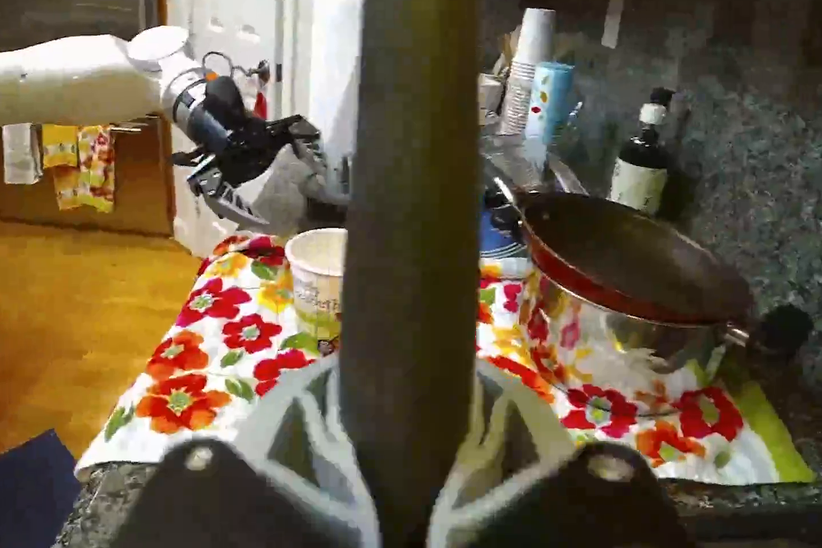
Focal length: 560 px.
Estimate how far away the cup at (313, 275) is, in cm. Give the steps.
Real size ≈ 9.5 cm
Edges: (310, 332), (316, 229)
Size in pixels = √((316 − 310)² + (332 − 229)²) = 103 px
Depth = focal length × real size ÷ size in pixels = 560 × 9.5 ÷ 103 = 51.7 cm
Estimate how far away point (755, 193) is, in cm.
61.7
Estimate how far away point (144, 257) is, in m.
2.37
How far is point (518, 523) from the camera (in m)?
0.07
